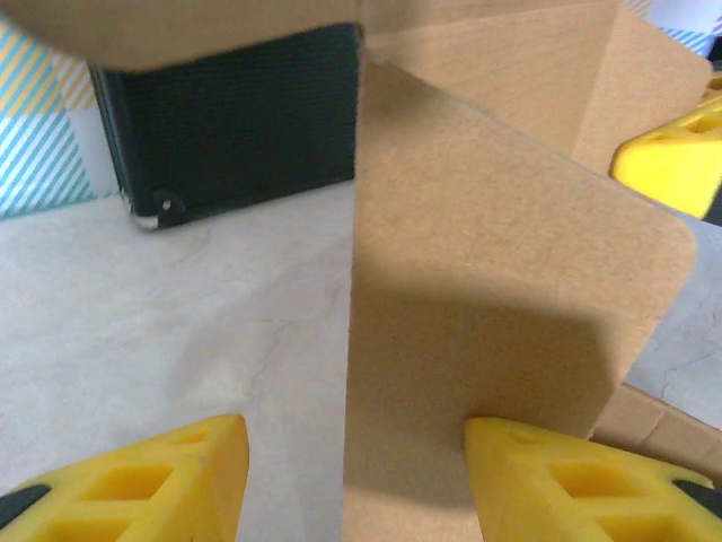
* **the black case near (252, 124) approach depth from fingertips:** 341 millimetres.
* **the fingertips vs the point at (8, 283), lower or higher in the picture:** Lower.
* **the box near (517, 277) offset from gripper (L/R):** 26 millimetres right.
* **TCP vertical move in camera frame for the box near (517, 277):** Up.
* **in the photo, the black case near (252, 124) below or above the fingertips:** Above.
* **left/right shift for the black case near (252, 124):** 90 millimetres left.
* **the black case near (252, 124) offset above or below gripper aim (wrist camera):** 18 millimetres up.
